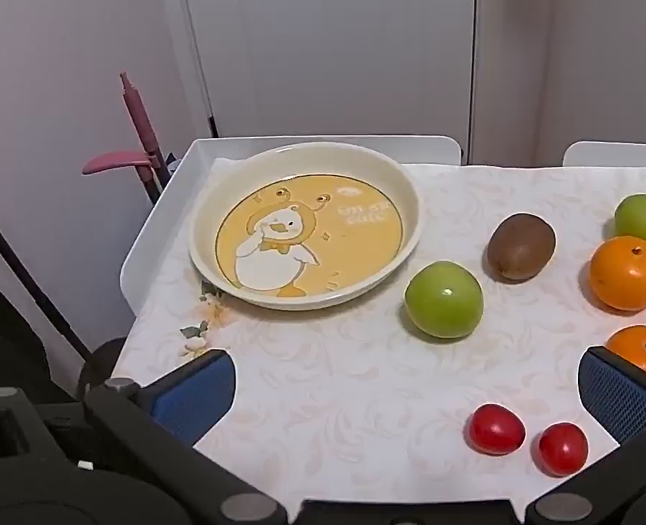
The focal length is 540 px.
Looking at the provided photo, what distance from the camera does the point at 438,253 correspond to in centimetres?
43.5

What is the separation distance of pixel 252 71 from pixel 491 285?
3.890 ft

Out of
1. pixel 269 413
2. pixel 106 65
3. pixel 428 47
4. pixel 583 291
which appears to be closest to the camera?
pixel 269 413

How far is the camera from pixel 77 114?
3.290 ft

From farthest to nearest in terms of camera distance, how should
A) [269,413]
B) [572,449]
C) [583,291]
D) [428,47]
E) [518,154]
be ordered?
1. [518,154]
2. [428,47]
3. [583,291]
4. [269,413]
5. [572,449]

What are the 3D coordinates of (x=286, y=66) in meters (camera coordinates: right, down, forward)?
(-0.110, -0.525, 1.379)

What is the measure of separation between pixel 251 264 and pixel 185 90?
1.183 metres

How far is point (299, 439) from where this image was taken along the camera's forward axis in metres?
0.338

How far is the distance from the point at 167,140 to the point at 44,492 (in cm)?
145.4

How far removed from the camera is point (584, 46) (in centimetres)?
89.8

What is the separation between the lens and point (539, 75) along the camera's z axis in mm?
1272

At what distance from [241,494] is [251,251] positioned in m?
0.393

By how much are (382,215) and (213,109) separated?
1181mm

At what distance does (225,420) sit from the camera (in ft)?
1.160

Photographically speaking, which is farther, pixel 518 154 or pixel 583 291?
pixel 518 154

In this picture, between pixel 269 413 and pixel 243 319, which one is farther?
pixel 243 319

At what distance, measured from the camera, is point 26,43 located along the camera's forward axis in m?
0.808

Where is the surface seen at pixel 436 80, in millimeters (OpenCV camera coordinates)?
(293, -483, 1341)

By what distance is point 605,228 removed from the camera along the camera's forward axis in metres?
0.431

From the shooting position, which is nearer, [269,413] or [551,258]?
[269,413]

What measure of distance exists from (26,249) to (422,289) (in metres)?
0.807

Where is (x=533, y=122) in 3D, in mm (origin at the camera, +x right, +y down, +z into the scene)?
(584, -393, 1379)

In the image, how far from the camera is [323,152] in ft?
1.667
